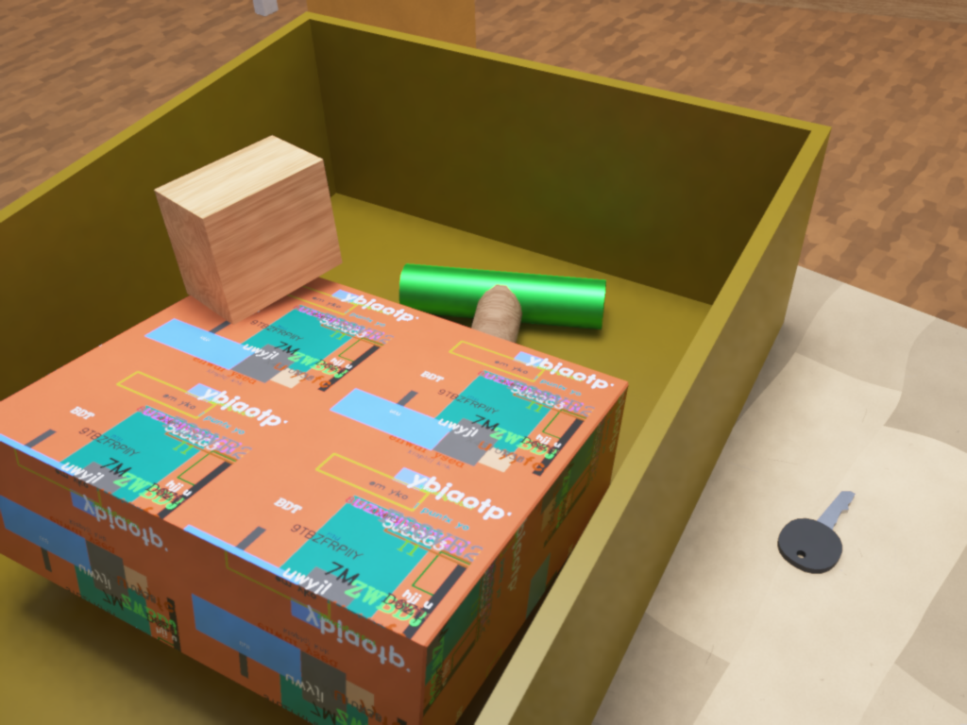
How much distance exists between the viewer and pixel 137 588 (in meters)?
0.347

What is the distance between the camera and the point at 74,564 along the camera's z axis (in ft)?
1.187

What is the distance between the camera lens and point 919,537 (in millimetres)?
427

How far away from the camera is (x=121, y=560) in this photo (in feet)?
1.127

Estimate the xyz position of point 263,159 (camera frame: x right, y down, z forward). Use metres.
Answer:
(-0.096, -0.089, 0.425)

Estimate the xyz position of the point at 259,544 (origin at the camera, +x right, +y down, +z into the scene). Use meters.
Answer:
(-0.072, 0.058, 0.312)

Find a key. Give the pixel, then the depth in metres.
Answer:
(815,538), 0.423 metres

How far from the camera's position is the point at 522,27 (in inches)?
103.21

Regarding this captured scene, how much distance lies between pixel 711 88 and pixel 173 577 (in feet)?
7.373

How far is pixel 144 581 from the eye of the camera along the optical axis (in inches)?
13.48

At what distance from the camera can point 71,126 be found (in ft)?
7.528

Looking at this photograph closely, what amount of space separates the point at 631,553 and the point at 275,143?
243 mm

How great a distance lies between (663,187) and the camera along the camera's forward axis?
50.7cm

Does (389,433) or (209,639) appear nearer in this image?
(209,639)

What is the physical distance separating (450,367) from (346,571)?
12.5 centimetres

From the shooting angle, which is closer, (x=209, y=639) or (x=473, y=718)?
(x=209, y=639)

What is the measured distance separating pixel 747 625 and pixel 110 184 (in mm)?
349

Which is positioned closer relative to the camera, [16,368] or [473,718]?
[473,718]
